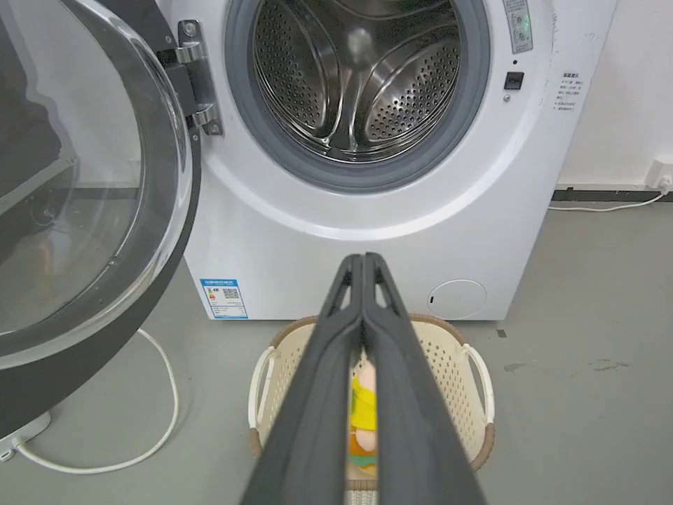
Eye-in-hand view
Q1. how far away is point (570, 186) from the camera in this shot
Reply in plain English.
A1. The estimated depth of point (570, 186) from the camera is 41 inches.

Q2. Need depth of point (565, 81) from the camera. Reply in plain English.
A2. The range from the camera to point (565, 81) is 15 inches.

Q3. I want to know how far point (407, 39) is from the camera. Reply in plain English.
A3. From the viewpoint of this photo, point (407, 39) is 27 inches away.

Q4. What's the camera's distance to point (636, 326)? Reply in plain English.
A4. Point (636, 326) is at a depth of 26 inches.

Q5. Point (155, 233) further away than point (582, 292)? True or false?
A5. False.

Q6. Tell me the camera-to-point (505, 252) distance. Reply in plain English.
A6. Point (505, 252) is at a depth of 22 inches.

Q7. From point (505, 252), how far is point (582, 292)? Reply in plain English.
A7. The distance of point (505, 252) from point (582, 292) is about 14 inches.

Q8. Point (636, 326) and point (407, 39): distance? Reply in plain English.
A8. The actual distance between point (636, 326) and point (407, 39) is close to 31 inches.

